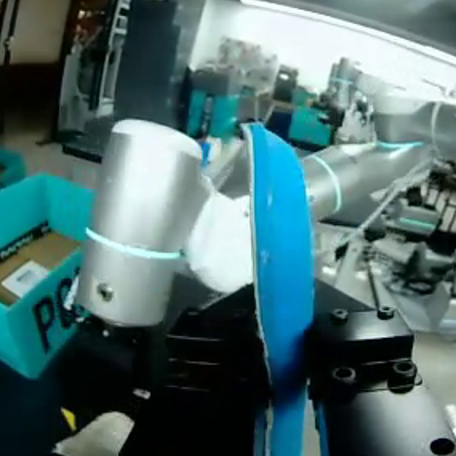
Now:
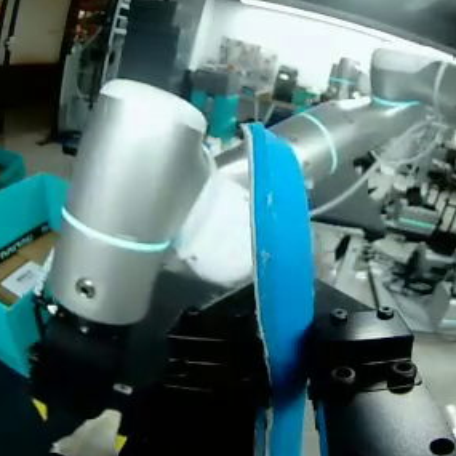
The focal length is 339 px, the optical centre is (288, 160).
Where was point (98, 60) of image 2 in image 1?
[98, 59]
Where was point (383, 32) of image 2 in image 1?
[383, 32]
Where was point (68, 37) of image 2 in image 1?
[68, 37]
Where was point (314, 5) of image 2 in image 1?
[314, 5]
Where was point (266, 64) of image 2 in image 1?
[266, 64]
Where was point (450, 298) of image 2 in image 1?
[450, 298]
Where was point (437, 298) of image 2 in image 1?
[437, 298]
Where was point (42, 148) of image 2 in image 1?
[42, 147]
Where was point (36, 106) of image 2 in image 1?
[36, 106]
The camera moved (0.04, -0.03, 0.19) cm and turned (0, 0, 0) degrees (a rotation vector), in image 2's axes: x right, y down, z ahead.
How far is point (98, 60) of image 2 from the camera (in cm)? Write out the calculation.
Match in image 1: (98, 59)
Lens distortion: too large to triangulate
Estimated depth: about 344.3 cm
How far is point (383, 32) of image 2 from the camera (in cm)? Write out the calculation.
Match in image 1: (383, 32)
Lens distortion: too large to triangulate
Estimated depth: about 480.9 cm
